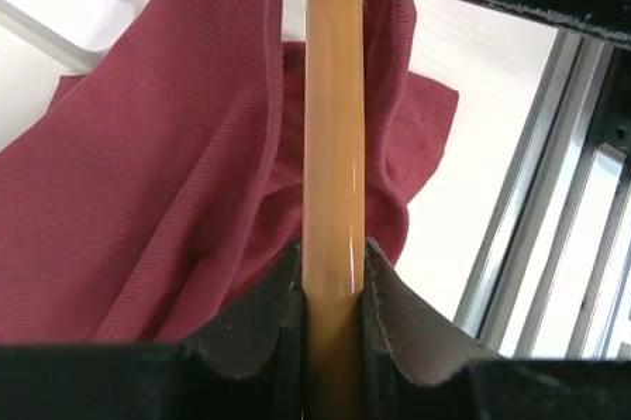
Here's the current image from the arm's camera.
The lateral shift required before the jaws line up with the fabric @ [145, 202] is 7.2cm left.
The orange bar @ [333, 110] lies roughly 5.3cm from the fingertips.
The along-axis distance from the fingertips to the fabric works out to 4.7cm.
